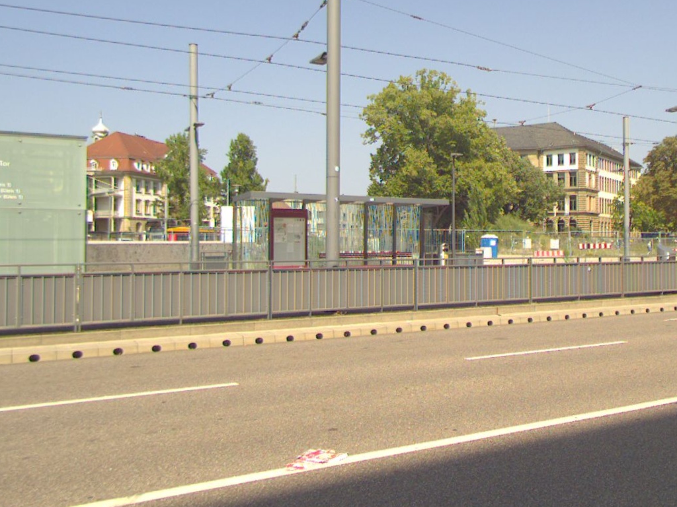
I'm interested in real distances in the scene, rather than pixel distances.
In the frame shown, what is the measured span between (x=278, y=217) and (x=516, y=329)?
12.8 m

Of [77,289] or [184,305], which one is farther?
[184,305]

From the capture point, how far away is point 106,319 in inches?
410

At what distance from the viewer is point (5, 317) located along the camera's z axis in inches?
375

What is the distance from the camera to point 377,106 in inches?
2830

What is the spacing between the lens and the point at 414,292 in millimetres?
12301

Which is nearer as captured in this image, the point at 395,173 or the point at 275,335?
the point at 275,335

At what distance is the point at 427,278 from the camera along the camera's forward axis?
1240 centimetres

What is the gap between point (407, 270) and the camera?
1220 centimetres

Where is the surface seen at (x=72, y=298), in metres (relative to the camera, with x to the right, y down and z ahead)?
(-3.77, 0.62, 9.87)

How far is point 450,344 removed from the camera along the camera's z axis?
357 inches

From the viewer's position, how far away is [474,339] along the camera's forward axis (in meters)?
9.53

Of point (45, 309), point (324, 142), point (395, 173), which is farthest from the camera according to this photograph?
point (395, 173)

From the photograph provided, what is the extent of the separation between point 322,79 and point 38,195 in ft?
38.3

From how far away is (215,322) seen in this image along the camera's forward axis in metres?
10.5

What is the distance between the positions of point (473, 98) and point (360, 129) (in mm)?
14050

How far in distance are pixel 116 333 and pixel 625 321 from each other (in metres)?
8.54

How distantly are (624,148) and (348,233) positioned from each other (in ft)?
48.7

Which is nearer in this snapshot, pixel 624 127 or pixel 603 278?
pixel 603 278

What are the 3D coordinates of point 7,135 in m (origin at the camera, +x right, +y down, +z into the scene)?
(-9.16, -3.21, 19.30)

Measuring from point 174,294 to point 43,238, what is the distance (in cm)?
1111

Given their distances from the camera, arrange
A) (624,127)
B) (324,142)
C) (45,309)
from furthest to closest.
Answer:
(624,127) > (324,142) > (45,309)

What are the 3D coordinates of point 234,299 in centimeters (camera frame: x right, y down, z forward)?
(-165, 71, 1087)
